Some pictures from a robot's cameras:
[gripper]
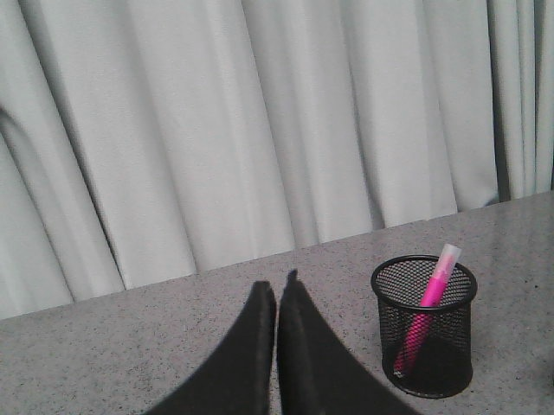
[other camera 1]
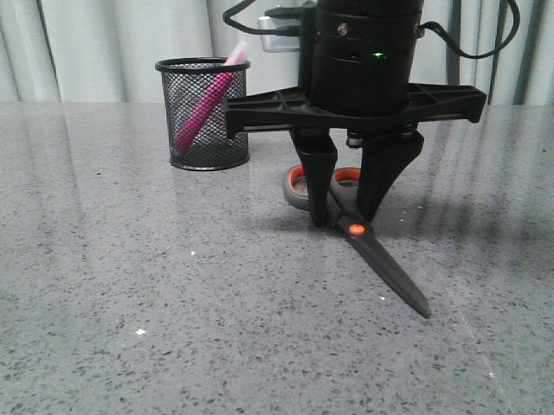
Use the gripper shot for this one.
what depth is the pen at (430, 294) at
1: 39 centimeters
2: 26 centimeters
1
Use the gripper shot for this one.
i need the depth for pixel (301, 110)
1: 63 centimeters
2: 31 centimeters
1
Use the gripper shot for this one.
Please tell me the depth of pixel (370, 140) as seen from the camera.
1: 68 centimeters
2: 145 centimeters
1
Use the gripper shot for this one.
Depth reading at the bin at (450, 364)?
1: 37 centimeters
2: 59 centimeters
1
